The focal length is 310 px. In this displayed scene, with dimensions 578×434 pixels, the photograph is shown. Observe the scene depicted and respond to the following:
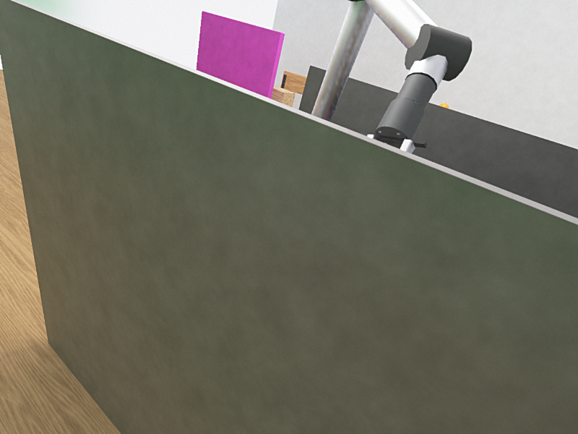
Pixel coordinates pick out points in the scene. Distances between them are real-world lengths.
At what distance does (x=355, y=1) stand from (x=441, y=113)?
822mm

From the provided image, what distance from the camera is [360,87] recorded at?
1467mm

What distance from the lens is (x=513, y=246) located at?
0.24 metres

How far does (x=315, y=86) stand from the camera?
1.59 metres

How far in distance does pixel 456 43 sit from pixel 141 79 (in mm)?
507

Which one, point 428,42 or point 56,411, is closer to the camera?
point 428,42

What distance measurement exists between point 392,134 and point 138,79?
0.39 metres

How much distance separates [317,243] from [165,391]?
547 millimetres

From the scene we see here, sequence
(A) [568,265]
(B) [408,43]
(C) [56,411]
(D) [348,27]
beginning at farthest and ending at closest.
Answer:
(C) [56,411] > (D) [348,27] > (B) [408,43] > (A) [568,265]

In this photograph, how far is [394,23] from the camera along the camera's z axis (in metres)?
0.60

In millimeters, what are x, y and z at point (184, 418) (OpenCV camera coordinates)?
(-213, 411, 641)

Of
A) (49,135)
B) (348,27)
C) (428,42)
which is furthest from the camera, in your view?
(348,27)

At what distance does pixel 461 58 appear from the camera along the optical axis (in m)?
0.54

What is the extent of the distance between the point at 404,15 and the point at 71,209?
2.507 ft

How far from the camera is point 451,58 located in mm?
540

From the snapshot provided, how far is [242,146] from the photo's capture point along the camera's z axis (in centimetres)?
35.9

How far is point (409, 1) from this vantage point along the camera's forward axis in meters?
0.59

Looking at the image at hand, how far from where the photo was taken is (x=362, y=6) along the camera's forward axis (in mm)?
659

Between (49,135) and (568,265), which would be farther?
(49,135)

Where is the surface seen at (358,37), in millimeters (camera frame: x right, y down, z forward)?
(156, -402, 703)

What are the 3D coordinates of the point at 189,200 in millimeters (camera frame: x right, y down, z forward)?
(-139, -24, 438)

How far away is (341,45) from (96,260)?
0.72m

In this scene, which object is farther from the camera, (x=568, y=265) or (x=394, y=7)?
(x=394, y=7)
